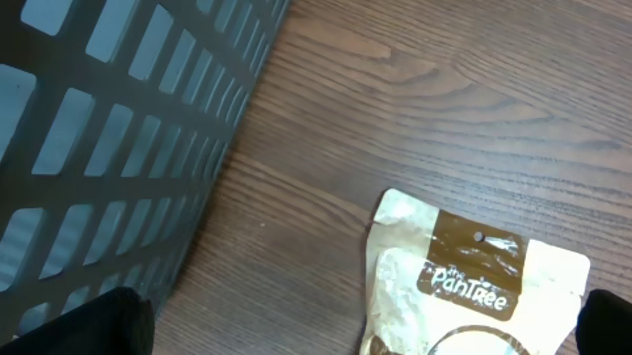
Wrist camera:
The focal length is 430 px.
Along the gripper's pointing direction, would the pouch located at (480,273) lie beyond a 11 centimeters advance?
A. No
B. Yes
B. Yes
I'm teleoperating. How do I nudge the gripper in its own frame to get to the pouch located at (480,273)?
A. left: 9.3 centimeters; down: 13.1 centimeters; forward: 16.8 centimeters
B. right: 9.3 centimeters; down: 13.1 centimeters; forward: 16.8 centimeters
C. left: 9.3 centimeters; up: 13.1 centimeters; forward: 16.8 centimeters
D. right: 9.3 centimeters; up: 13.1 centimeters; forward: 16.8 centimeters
B. right: 9.3 centimeters; down: 13.1 centimeters; forward: 16.8 centimeters
